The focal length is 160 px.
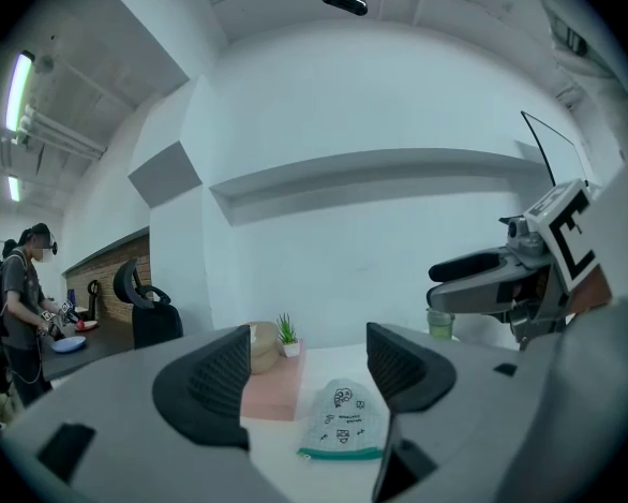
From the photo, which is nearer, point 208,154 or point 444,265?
point 444,265

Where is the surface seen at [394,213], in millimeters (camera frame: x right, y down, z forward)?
(352, -162, 652)

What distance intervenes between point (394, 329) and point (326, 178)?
719 millimetres

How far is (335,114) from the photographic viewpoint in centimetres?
53.5

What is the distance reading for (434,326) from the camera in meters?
0.41

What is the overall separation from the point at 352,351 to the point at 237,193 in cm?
83.9

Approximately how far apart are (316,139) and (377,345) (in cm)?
66.1

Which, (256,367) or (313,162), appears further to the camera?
(313,162)

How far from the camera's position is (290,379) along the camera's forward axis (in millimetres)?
349

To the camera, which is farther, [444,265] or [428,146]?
[428,146]

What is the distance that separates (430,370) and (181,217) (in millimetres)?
833

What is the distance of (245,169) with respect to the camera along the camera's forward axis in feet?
1.86

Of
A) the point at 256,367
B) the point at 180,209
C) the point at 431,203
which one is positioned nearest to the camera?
the point at 256,367

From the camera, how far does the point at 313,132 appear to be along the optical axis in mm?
541

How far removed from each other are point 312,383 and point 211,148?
995mm

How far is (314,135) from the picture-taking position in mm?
540

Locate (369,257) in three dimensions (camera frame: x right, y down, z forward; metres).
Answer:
(0.231, 0.027, 0.659)

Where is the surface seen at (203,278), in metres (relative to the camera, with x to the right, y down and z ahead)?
(-0.427, 0.105, 0.548)

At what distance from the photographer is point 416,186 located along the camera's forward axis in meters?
0.64

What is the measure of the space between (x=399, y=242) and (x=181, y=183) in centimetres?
97.3

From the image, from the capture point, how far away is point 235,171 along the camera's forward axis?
57.2cm

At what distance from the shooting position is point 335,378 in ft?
1.32

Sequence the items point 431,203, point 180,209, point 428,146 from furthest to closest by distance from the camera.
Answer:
point 431,203 → point 180,209 → point 428,146
